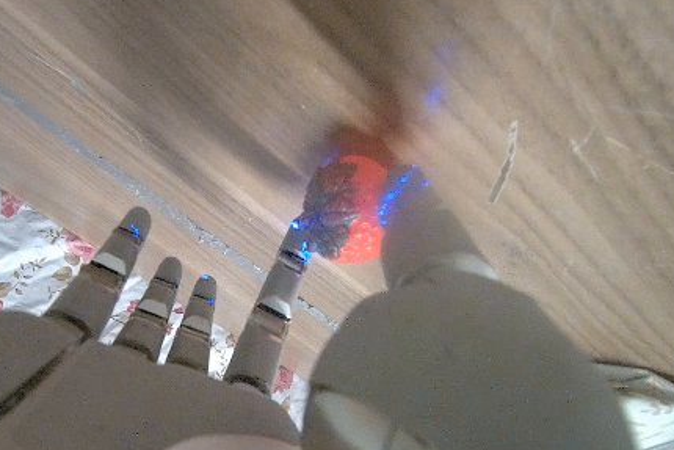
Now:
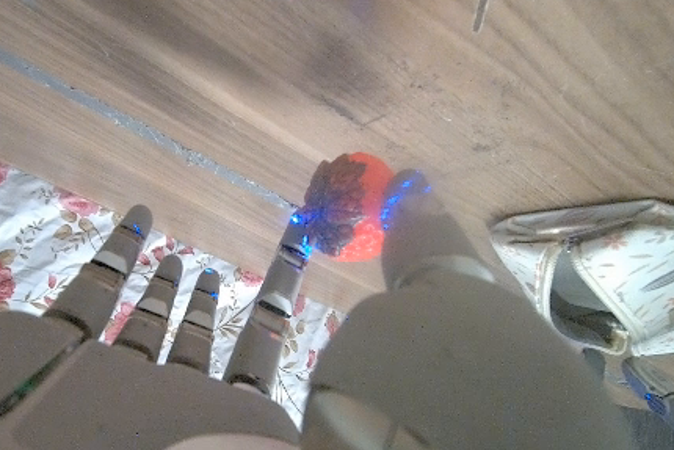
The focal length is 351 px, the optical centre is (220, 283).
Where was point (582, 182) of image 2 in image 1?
[580, 341]
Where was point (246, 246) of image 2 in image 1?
[243, 319]
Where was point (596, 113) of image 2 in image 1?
[597, 290]
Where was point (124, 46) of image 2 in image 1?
[158, 138]
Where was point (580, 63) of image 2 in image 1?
[586, 248]
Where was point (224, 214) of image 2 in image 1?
[227, 288]
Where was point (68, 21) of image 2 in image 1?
[109, 107]
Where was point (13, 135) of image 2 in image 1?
[33, 180]
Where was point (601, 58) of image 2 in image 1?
[605, 249]
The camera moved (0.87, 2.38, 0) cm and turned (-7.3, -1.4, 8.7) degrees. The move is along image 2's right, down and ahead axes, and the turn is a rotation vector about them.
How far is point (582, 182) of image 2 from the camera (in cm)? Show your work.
Same point in image 1: (580, 341)
Lens distortion: small, but non-square pixels can throw off triangulation
Estimated depth ≈ 18.3 cm
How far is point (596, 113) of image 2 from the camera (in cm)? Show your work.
Same point in image 1: (597, 290)
Lens distortion: small, but non-square pixels can throw off triangulation
Estimated depth ≈ 14.7 cm
